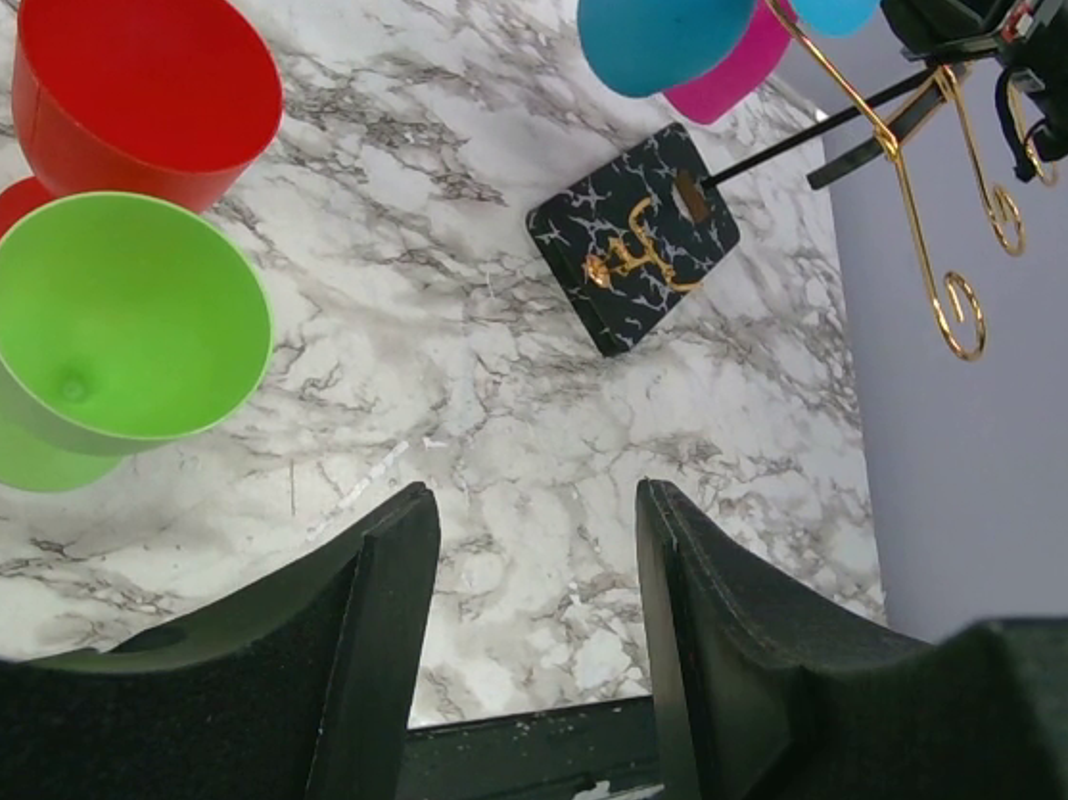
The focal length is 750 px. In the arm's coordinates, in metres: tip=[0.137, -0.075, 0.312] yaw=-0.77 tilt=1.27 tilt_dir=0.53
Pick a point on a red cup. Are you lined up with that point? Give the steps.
Red cup: pixel (146, 85)
Spot straight below the gripper: (144, 577)
Offset right in the image: about -0.056 m
Offset up in the image: about 0.183 m
Image right, in the arm's axes = (cos(yaw), sin(yaw)) = (cos(-0.77), sin(-0.77)) = (0.718, -0.696)
Image up, in the arm's axes = (-sin(yaw), cos(yaw)) = (0.696, 0.718)
Move = offset right * image right + offset up * image up = -0.056 * (0.718, -0.696) + 0.183 * (0.696, 0.718) = (0.087, 0.170) m
Target = tip + move = (0.137, -0.075) + (0.087, 0.170) = (0.224, 0.095) m
Length of the move = sqrt(0.087^2 + 0.170^2) = 0.191 m
Lined up (within 0.02 m)? 0.191 >= 0.02, so no
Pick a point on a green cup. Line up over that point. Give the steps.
Green cup: pixel (125, 319)
Spot straight below the gripper: (144, 577)
Offset right in the image: about -0.044 m
Offset up in the image: about 0.094 m
Image right, in the arm's axes = (cos(yaw), sin(yaw)) = (cos(-0.77), sin(-0.77)) = (0.718, -0.696)
Image up, in the arm's axes = (-sin(yaw), cos(yaw)) = (0.696, 0.718)
Move = offset right * image right + offset up * image up = -0.044 * (0.718, -0.696) + 0.094 * (0.696, 0.718) = (0.034, 0.098) m
Target = tip + move = (0.137, -0.075) + (0.034, 0.098) = (0.171, 0.023) m
Length of the move = sqrt(0.034^2 + 0.098^2) = 0.104 m
Lined up to begin with (within 0.02 m)? 0.104 >= 0.02, so no
